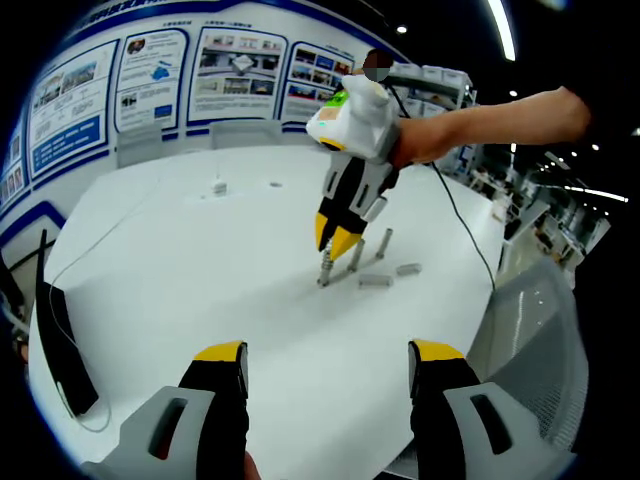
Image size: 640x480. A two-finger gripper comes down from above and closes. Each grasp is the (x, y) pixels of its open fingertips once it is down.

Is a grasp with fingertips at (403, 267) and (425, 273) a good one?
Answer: No

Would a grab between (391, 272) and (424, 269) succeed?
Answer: Yes

